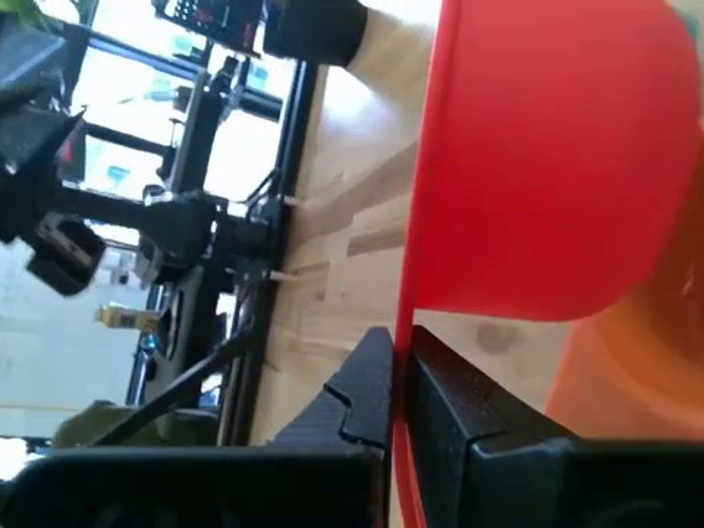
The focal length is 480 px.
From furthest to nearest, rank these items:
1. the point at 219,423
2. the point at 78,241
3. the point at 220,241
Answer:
the point at 219,423
the point at 220,241
the point at 78,241

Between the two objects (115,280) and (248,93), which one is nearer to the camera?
(248,93)

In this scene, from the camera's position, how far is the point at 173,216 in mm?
609

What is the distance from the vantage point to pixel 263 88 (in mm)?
2790

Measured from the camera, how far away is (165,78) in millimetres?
3549

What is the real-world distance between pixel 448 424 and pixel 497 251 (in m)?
0.040

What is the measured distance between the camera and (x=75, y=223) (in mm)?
332

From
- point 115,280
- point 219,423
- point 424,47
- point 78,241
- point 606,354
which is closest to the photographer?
point 606,354

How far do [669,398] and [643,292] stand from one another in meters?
0.039

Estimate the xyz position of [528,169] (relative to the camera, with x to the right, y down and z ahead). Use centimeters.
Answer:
(3.3, -1.8, 8.9)

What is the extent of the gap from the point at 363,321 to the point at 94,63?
3.779 m

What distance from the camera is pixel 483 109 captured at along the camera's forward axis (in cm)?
8.5

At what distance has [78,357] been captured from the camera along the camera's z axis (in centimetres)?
281.9

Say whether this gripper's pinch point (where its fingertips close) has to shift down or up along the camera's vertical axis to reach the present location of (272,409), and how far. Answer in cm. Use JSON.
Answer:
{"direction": "down", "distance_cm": 16.1}

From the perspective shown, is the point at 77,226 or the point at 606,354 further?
the point at 77,226

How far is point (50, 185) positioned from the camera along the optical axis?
0.302 meters

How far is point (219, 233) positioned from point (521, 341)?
496 mm

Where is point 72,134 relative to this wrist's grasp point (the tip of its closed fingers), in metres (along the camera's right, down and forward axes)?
(-0.179, -0.097, 0.175)

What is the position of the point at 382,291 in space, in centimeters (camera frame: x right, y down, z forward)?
(2.5, 2.3, 39.4)

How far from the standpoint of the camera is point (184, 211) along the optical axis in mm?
613

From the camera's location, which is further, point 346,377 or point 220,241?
point 220,241

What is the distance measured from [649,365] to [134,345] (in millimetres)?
3214

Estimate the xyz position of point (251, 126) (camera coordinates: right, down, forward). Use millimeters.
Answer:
(-562, -766, 2648)

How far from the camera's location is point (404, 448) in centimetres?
9.5

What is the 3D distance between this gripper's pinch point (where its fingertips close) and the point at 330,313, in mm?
374

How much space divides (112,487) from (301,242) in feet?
1.941

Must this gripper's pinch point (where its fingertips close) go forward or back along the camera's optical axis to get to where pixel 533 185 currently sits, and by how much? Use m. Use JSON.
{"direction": "back", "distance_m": 0.019}
